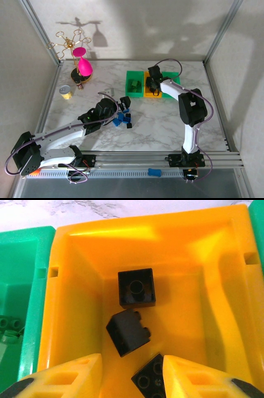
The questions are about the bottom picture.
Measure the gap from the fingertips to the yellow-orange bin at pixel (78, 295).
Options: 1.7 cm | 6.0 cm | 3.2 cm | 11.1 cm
6.0 cm
